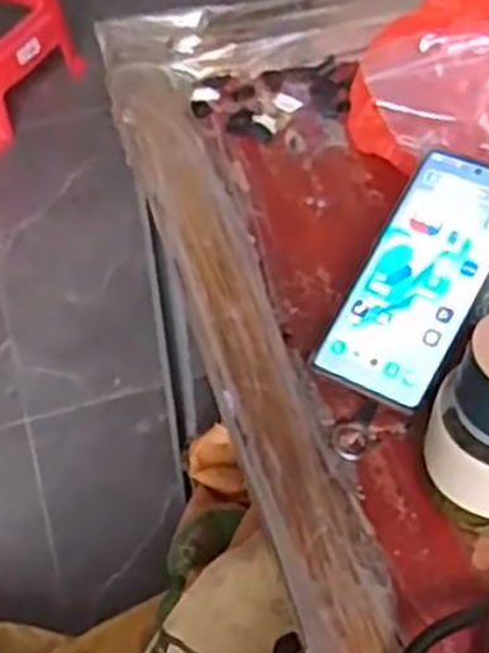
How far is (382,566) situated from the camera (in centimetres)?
45.9

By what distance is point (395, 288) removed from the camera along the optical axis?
56.0cm

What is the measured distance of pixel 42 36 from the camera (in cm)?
193.0

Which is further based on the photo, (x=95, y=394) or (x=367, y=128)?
(x=95, y=394)

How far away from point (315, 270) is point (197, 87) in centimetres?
22.8

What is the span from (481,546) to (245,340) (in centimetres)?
18.6

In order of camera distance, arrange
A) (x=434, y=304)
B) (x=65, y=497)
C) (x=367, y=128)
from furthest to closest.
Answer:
(x=65, y=497) → (x=367, y=128) → (x=434, y=304)

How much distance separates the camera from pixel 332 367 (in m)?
0.555

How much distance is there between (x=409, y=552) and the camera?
1.543 feet

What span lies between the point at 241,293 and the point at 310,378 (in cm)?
7.9

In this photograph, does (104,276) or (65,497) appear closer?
(65,497)

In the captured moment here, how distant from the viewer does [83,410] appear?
142.0cm

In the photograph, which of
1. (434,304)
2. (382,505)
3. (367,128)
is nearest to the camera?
(382,505)

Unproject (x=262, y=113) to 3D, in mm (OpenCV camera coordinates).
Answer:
(14, -167, 743)

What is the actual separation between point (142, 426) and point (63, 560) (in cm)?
25.8

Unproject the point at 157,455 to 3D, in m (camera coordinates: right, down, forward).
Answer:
(-0.129, 0.193, 1.345)

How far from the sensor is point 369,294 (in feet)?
1.846

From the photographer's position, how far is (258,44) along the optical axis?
76.5cm

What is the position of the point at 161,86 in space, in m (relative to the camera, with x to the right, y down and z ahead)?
(-0.067, -0.192, 0.760)

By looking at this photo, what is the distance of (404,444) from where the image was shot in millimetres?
521

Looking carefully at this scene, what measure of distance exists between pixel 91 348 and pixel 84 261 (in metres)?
0.196
